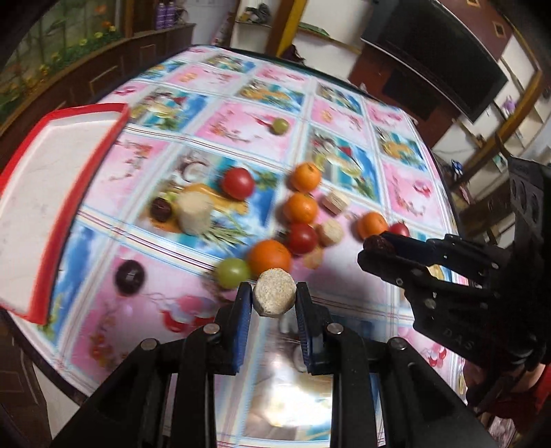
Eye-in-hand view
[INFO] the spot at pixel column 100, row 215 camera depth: 0.167 m
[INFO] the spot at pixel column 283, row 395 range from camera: 0.134 m
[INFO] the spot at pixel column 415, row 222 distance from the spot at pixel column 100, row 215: 0.422 m
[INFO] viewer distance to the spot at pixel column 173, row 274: 0.165 m
